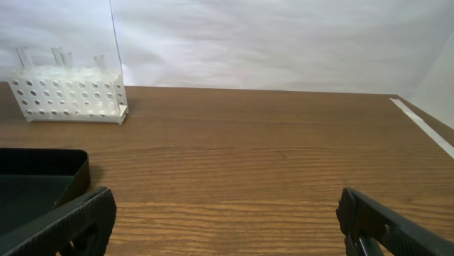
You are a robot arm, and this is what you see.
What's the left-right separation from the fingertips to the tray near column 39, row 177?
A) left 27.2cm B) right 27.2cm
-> A
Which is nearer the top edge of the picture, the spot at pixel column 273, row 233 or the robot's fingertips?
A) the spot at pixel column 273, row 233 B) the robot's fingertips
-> B
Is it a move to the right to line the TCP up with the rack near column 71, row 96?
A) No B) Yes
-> A
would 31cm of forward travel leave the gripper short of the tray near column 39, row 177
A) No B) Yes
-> A
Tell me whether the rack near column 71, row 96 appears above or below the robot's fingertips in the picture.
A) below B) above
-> B
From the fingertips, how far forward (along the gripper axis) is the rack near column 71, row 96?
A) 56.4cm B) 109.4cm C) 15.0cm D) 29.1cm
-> D
